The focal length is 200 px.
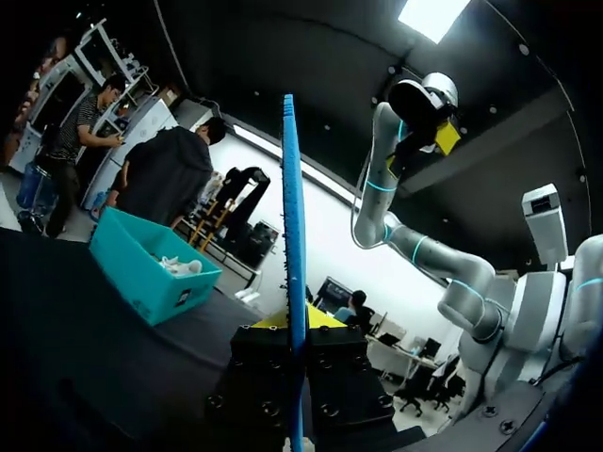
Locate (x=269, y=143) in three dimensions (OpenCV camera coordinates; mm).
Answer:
(-487, -1415, 2988)

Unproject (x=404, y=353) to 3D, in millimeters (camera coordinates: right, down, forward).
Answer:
(1875, 2201, 2703)

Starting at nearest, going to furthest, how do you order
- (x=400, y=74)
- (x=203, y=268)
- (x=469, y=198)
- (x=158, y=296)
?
(x=158, y=296)
(x=203, y=268)
(x=400, y=74)
(x=469, y=198)

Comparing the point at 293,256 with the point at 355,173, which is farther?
the point at 355,173

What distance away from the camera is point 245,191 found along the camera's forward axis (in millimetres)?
3176

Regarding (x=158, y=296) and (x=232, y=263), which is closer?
(x=158, y=296)

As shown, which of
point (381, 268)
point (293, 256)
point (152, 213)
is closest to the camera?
point (293, 256)

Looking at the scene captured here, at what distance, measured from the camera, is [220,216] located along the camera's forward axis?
2582mm

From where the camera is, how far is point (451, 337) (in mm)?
3215

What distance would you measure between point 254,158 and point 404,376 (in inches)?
213.44

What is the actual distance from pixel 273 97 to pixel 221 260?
2.973 meters

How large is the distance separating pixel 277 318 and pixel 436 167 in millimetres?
2688

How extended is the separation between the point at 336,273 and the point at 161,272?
313.1 centimetres

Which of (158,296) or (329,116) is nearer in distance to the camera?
(158,296)

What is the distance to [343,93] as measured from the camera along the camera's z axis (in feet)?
7.175

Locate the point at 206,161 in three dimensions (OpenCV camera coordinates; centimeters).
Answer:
(-61.1, -45.5, 114.8)

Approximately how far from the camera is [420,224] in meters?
3.151

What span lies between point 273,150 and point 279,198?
82.2cm

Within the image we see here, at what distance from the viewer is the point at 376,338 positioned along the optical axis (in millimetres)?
2756

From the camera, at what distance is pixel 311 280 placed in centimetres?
318.9

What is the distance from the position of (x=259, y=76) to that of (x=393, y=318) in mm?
4954

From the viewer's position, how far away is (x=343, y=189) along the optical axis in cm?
310.1

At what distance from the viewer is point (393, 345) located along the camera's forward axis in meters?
2.832
